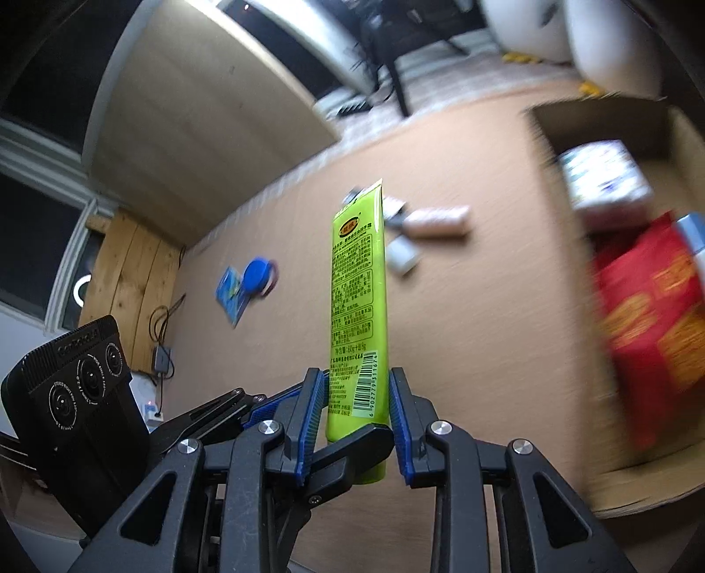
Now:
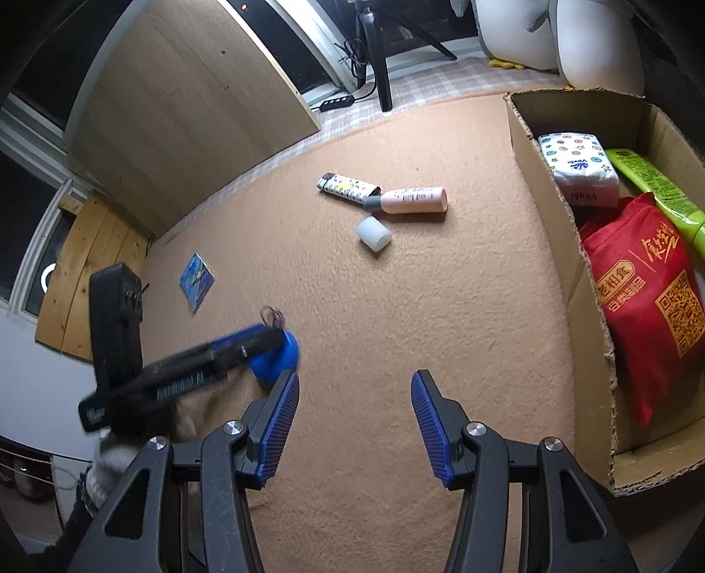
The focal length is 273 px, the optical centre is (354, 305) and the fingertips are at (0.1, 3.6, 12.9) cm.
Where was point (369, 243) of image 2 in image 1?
[397, 266]
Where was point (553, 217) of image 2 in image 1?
[572, 246]
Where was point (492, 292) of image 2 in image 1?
[511, 316]
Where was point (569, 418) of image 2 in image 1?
[573, 435]
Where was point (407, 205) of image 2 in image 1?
[429, 230]
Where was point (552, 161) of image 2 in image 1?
[575, 189]
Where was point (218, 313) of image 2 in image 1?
[257, 327]
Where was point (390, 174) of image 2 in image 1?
[414, 189]
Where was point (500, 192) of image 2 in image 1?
[523, 209]
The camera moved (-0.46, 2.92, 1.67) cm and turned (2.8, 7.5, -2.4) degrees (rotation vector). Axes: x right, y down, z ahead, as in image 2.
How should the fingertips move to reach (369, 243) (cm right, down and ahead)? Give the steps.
Match in image 1: (397, 266)
Lens distortion: small
Without the rotation = (397, 266) rotated by (-2.8, -7.5, 2.4) degrees = (362, 281)
Disparity in y = 281 − 243 = 38 px
Pixels from centre = 281 − 305 = -24 px
Depth = (focal length × move down − pixels from centre × move ahead) ÷ disparity = (273 × 2.92 − (-24) × 1.67) ÷ 38 = (797.16 − (-40.08)) ÷ 38 = 837.24 ÷ 38 = 22.0 cm
Right of the camera = (x − centre x) × depth ÷ focal length = (369 − 354) × 22.0 ÷ 273 = 1.2 cm
Down from the camera = (y − centre y) × depth ÷ focal length = (243 − 305) × 22.0 ÷ 273 = -5.0 cm
From the fingertips = (right, down, depth) − fingertips = (1.2, -5.0, 22.0) − (0.1, 3.6, 12.9) = (1.1, -8.6, 9.1) cm
Would closing now pinch that exact spot? no
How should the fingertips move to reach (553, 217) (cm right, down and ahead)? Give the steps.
Match in image 1: (572, 246)
Lens distortion: too large to triangulate
Depth ≈ 12.8 cm
Right of the camera ≈ 12.2 cm
Down from the camera ≈ -5.4 cm
From the fingertips = (right, down, depth) − fingertips = (12.2, -5.4, 12.8) − (0.1, 3.6, 12.9) = (12.1, -9.0, -0.1) cm
Would closing now pinch that exact spot? no
